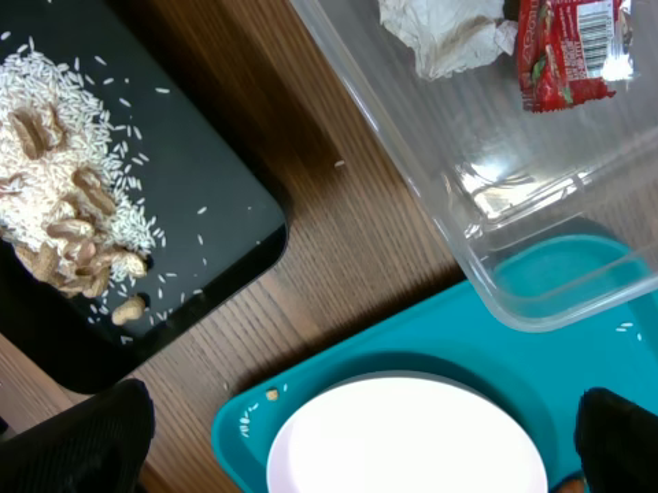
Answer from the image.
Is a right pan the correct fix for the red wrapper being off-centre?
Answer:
yes
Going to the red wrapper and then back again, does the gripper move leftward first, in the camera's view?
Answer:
no
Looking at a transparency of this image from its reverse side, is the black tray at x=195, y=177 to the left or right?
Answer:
right
